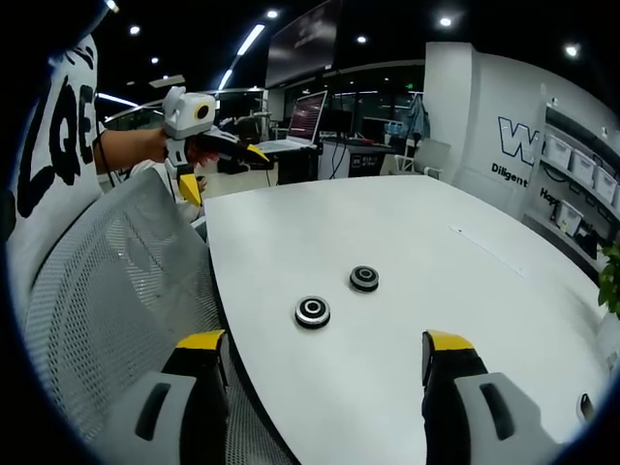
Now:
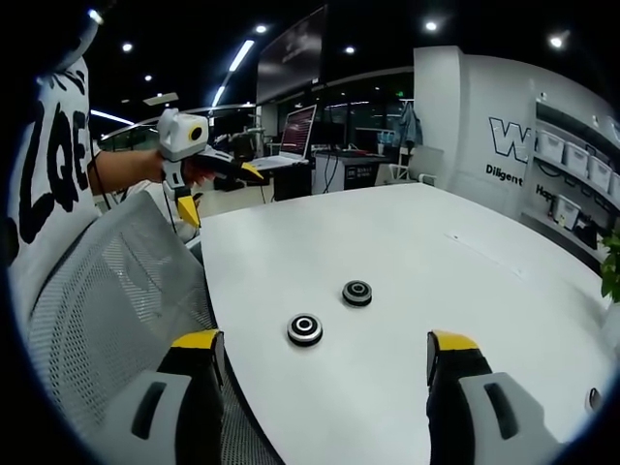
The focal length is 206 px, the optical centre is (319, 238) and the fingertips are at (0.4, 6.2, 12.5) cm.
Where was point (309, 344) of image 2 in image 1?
[317, 327]
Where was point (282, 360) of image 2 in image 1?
[288, 343]
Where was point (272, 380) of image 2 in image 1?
[279, 363]
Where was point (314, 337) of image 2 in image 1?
[322, 320]
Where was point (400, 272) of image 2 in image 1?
[405, 261]
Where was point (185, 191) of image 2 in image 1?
[188, 169]
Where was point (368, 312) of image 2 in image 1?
[375, 298]
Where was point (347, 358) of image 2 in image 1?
[353, 343]
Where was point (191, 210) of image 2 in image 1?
[193, 190]
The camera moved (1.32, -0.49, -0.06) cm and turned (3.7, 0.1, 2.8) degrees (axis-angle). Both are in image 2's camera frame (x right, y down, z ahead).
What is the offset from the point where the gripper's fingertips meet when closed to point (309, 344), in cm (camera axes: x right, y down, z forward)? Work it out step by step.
In image 1: (317, 327)
Lens distortion: too large to triangulate
Depth ≈ 21.9 cm
Right of the camera ≈ -1.1 cm
Down from the camera ≈ 12.6 cm
From the fingertips = (right, down, depth) - fingertips = (-1.1, 12.6, 21.9) - (0.4, 6.2, 12.5) = (-1.5, 6.4, 9.4) cm
Between the fingers? no
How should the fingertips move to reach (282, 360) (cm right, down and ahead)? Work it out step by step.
In image 1: (288, 343)
Lens distortion: too large to triangulate
Depth ≈ 20.1 cm
Right of the camera ≈ -4.2 cm
Down from the camera ≈ 14.0 cm
From the fingertips = (right, down, depth) - fingertips = (-4.2, 14.0, 20.1) - (0.4, 6.2, 12.5) = (-4.6, 7.8, 7.6) cm
Between the fingers? no
